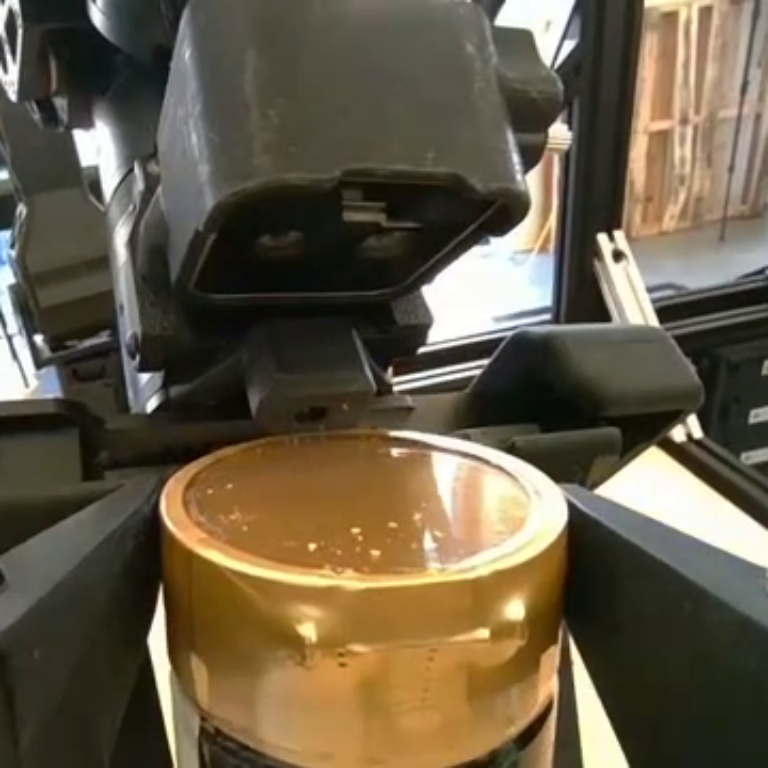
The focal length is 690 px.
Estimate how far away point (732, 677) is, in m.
0.066
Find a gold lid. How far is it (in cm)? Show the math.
Location: (361, 513)
Edge pixels: (165, 598), (562, 598)
Apparent size = 562 − 165 = 397 px
Physical size ≈ 5.0 cm
Depth = focal length × physical size ÷ apparent size = 690 × 5.0 ÷ 397 = 8.7 cm
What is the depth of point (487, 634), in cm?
7.6
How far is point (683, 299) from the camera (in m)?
0.586
